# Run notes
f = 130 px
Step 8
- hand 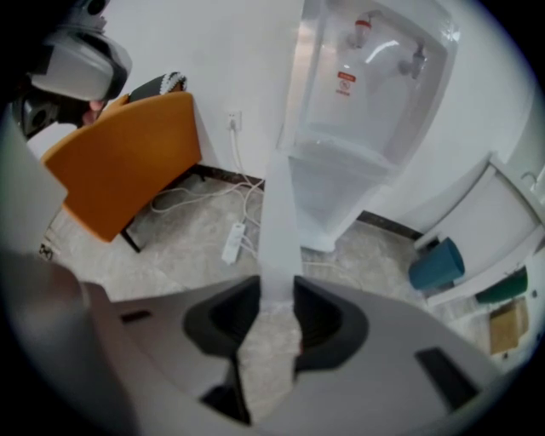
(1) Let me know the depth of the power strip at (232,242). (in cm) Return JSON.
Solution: {"value_cm": 50.4}
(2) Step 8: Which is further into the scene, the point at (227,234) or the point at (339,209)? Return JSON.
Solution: {"value": "point at (227,234)"}
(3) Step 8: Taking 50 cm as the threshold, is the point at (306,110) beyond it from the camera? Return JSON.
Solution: {"value": false}
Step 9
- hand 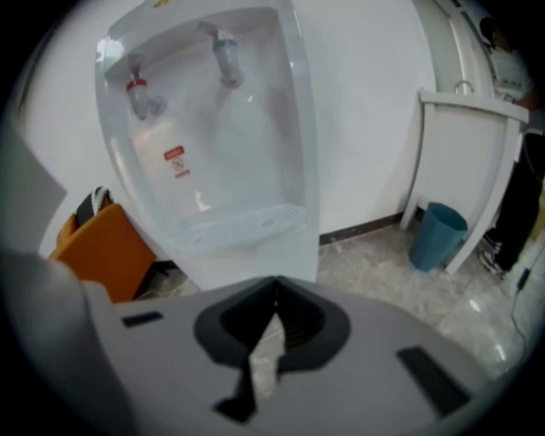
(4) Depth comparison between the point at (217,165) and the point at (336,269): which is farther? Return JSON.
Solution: {"value": "point at (336,269)"}
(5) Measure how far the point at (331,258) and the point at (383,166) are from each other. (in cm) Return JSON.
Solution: {"value_cm": 51.9}
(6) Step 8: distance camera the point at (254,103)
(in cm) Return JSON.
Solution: {"value_cm": 42.7}
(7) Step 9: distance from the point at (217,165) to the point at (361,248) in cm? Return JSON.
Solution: {"value_cm": 76.7}
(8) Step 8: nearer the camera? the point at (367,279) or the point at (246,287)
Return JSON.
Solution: {"value": "point at (246,287)"}
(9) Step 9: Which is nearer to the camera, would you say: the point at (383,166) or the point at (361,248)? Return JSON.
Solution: {"value": "point at (383,166)"}
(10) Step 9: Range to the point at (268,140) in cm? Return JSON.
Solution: {"value_cm": 16.1}
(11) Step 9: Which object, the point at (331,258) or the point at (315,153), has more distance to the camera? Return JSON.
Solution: {"value": "point at (331,258)"}
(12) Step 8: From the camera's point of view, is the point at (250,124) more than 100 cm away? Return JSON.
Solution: {"value": false}
